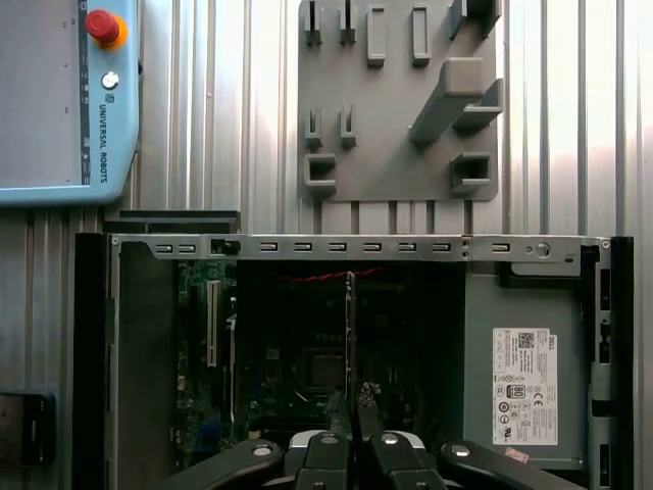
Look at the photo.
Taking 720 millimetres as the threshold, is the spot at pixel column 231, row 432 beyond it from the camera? no
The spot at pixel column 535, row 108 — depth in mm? 423 millimetres
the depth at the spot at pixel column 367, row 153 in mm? 423 millimetres
